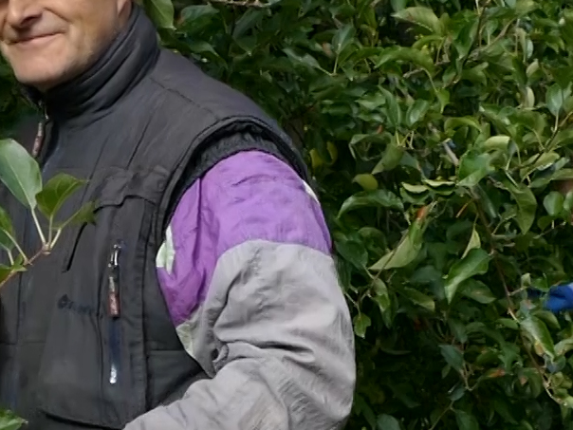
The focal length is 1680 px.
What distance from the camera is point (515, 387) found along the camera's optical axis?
3753 millimetres

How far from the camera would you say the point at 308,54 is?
10.9ft

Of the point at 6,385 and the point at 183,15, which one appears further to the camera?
the point at 183,15

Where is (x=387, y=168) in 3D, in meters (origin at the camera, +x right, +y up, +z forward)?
(0.19, 0.09, 3.13)

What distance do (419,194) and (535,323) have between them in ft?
1.50

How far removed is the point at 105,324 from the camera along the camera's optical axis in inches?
79.4

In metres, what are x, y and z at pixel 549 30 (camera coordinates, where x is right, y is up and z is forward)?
(0.58, 0.41, 3.70)

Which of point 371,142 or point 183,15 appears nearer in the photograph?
point 183,15

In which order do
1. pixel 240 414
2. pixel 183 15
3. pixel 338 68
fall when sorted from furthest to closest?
1. pixel 338 68
2. pixel 183 15
3. pixel 240 414

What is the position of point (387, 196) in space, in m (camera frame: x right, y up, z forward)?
(0.19, 0.03, 3.12)

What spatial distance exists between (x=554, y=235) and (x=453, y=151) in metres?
1.24

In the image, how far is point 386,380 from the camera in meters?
3.55

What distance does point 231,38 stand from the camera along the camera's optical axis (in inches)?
122

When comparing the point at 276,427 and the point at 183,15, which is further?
the point at 183,15

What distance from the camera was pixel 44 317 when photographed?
2.09 metres

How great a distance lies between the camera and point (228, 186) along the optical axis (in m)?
1.98

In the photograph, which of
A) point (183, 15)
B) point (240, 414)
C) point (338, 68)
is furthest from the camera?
point (338, 68)

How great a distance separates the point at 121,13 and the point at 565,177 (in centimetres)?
153

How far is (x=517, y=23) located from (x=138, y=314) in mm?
1847

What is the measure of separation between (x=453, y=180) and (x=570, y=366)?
3.48ft

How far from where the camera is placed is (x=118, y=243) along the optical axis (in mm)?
2005

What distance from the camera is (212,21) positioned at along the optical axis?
296 cm

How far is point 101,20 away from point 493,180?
55.7 inches
